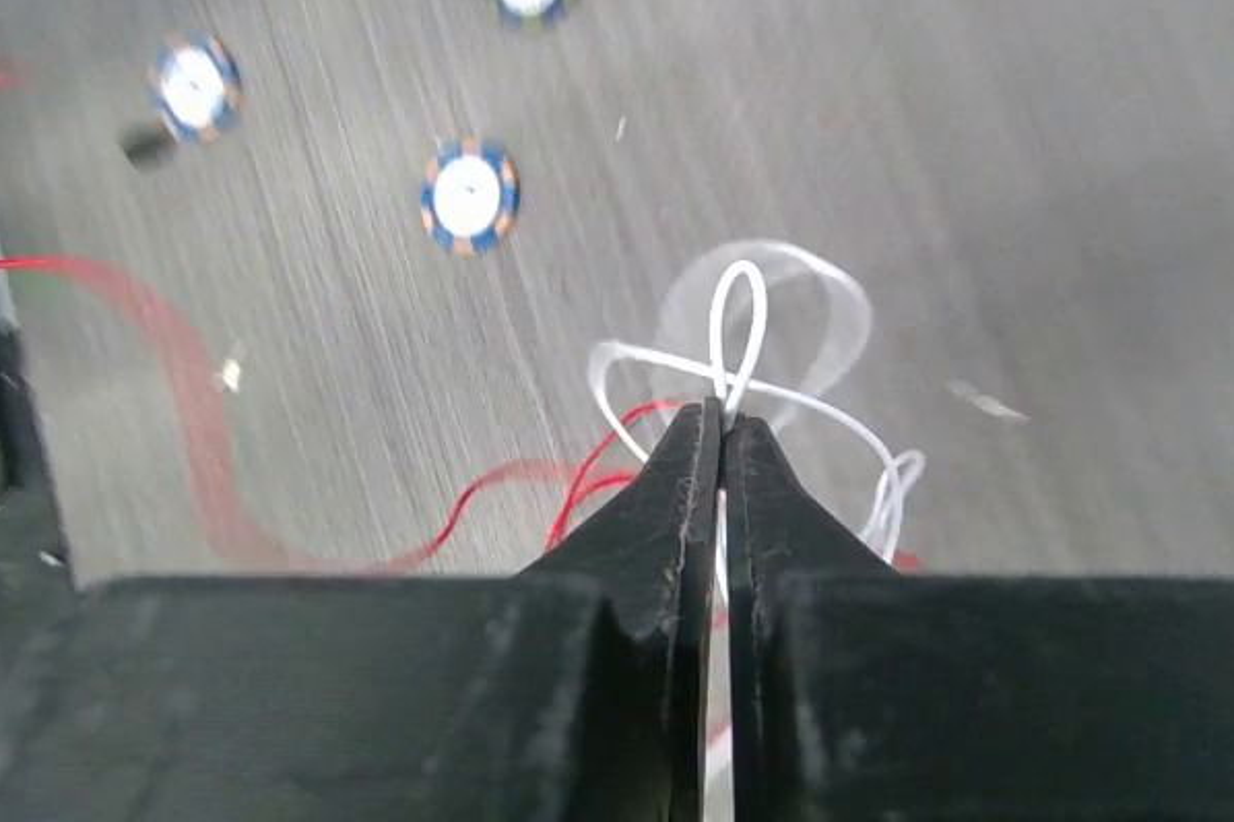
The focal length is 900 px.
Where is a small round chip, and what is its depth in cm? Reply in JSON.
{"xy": [469, 197], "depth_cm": 33.7}
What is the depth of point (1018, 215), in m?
0.29
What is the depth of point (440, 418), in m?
0.34
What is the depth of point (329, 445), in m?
0.35
